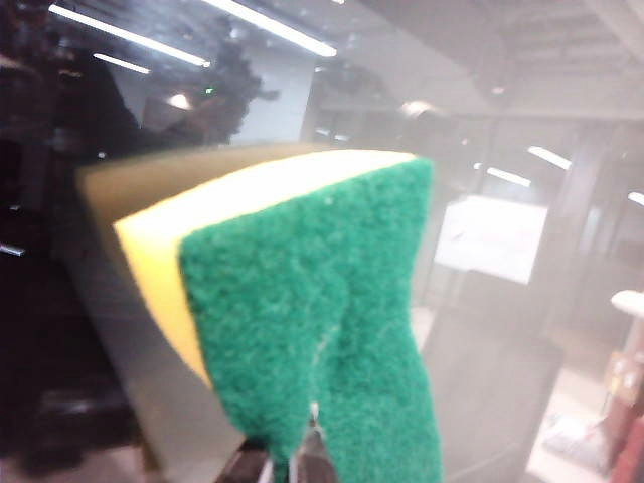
**Question:** How far away from the viewer does pixel (242, 455) sit? A rough figure will do. Write numbers in words.
**Answer:** Eight centimetres.

**Question:** Compute the norm of the vector from pixel (247, 361) to pixel (367, 401). A rough figure will do. Write numbers in words.
**Answer:** Four centimetres.

**Question:** From this vantage point, how far off is pixel (367, 401)? A rough figure will do. Write numbers in words.
**Answer:** Eleven centimetres.

**Question:** Tell me if pixel (298, 383) is beyond 20 centimetres from the camera.
**Answer:** No.

**Question:** Is pixel (302, 388) in excess of 4 centimetres from the lens?
**Answer:** Yes.

**Question:** How far off is pixel (247, 361) from whoever took this picture? A rough figure will do. Write numbers in words.
**Answer:** Nine centimetres.

**Question:** What's the camera's distance to pixel (272, 411)? A rough figure will do. Write numbers in words.
**Answer:** Nine centimetres.

